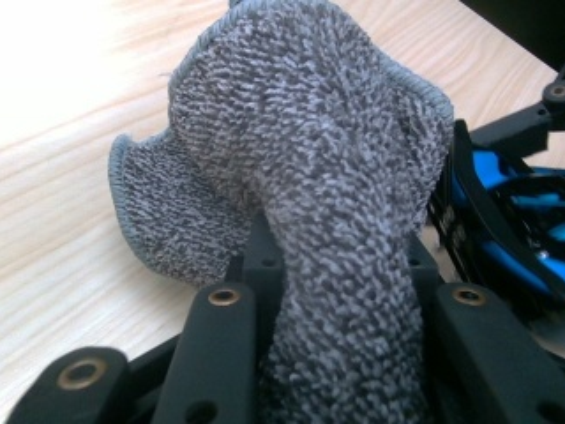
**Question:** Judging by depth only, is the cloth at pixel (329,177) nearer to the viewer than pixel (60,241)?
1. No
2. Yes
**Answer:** 2

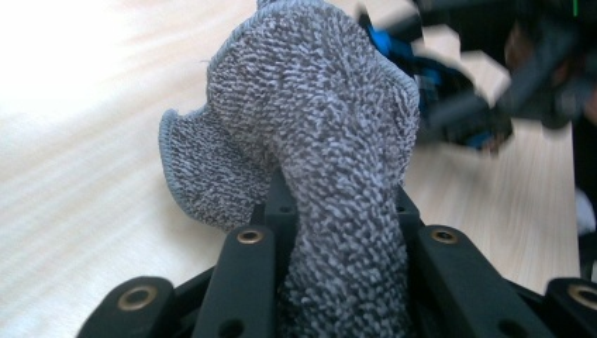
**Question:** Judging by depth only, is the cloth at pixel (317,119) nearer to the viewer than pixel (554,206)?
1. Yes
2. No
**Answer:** 1

